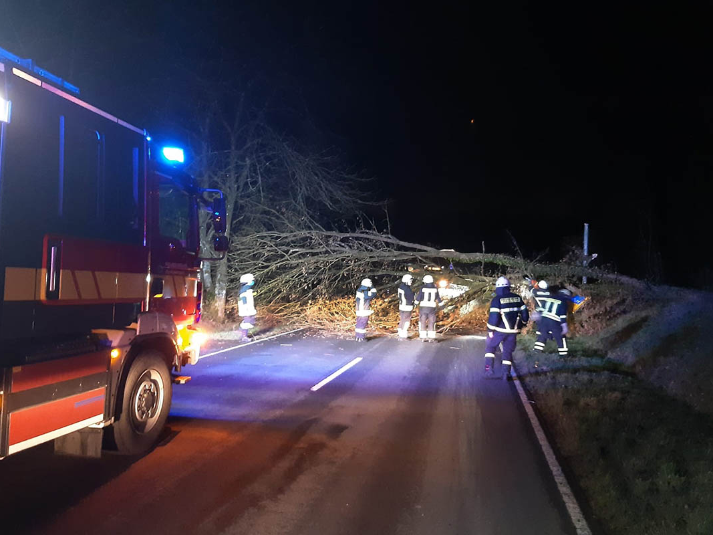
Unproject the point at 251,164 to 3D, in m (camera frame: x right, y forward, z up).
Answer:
(-3.41, 17.63, 3.33)

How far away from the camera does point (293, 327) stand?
17.9 meters

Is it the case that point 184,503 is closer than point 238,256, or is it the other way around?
point 184,503

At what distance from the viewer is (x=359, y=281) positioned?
18.0 metres

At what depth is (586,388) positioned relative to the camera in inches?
341

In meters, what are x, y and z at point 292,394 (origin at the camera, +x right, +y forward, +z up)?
(-0.94, 7.96, -1.85)

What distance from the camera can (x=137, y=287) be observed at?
5.07 m

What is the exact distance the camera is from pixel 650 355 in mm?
10606

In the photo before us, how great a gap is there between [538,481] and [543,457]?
0.70 m

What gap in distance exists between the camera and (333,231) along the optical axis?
679 inches

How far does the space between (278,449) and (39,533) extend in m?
2.33

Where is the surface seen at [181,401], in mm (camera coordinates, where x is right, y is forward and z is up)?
(-2351, 7255, -1798)

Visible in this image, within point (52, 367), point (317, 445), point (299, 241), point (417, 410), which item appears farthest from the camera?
point (299, 241)

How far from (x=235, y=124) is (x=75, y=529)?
15.1m

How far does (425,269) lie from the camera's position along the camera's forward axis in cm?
1837

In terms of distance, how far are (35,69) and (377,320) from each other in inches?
561

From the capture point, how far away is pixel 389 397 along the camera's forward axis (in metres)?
8.05

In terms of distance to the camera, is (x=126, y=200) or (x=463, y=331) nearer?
(x=126, y=200)

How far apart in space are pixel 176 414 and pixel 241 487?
247 cm

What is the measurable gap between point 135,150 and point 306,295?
12.7 meters

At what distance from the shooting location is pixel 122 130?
489 centimetres

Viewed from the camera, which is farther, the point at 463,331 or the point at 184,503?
the point at 463,331

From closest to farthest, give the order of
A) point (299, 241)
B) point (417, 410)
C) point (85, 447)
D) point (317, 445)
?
point (85, 447), point (317, 445), point (417, 410), point (299, 241)
